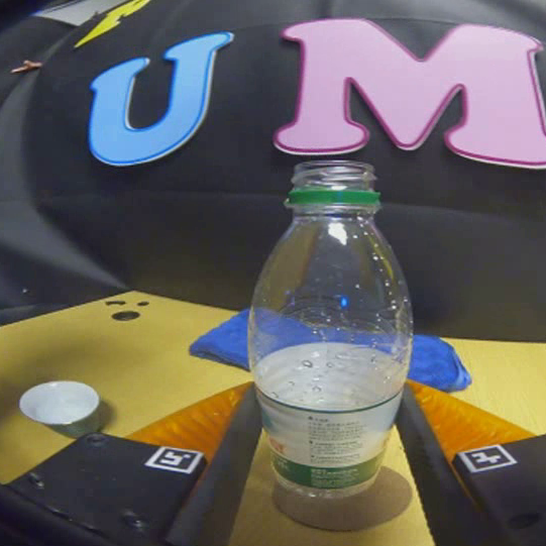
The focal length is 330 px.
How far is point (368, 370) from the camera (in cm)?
11.0
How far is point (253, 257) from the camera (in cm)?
57.1
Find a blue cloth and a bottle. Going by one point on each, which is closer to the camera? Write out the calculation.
Blue cloth: at (436, 369), depth ≈ 35.9 cm
Bottle: at (329, 326), depth ≈ 10.7 cm
Comparison: 10.7 < 35.9
Closer to the camera: bottle
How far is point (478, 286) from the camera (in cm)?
47.0
